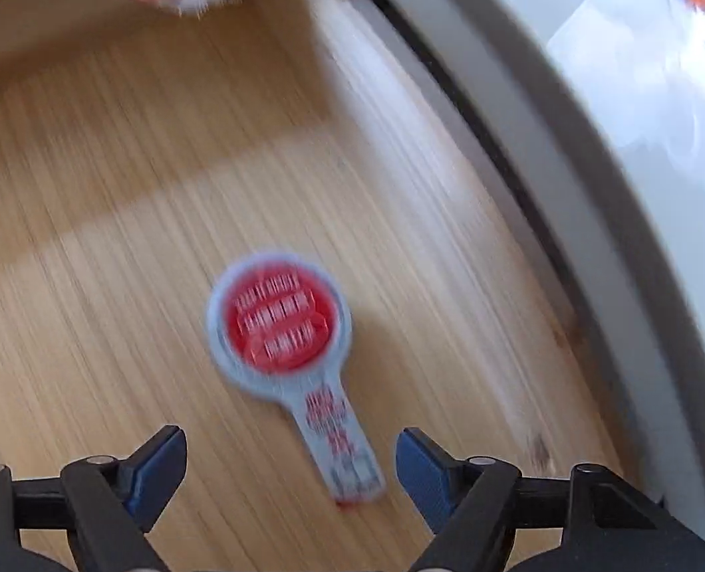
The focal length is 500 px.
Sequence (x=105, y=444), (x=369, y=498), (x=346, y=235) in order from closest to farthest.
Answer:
(x=105, y=444) → (x=369, y=498) → (x=346, y=235)

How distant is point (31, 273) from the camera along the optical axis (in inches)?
6.83

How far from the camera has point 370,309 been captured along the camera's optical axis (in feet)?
0.70

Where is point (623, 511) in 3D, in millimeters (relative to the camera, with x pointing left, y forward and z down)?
(-50, 73, 39)

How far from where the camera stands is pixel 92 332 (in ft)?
0.58

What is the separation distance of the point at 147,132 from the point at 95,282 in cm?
7.3

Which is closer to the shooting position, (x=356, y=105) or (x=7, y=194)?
(x=7, y=194)

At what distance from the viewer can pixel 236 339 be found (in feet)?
0.54

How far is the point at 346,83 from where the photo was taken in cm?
21.8

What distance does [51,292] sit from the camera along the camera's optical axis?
0.17 metres

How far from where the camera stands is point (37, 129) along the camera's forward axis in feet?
0.61

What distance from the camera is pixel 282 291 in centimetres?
17.1

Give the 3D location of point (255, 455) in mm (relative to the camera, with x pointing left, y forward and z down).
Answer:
(38, 185, 67)

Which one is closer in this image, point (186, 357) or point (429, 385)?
point (186, 357)

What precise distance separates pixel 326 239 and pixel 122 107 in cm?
11.4

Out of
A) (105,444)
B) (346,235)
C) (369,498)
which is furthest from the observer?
(346,235)

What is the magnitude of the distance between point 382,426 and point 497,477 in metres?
0.12

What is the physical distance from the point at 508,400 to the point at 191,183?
172mm

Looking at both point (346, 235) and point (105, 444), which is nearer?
point (105, 444)

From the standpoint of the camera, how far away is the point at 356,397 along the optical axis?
20.1 centimetres

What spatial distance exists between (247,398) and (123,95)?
15.1 cm

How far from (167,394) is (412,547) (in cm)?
12.3

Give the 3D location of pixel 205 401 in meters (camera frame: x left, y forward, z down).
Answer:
(0.057, 0.185, 0.045)
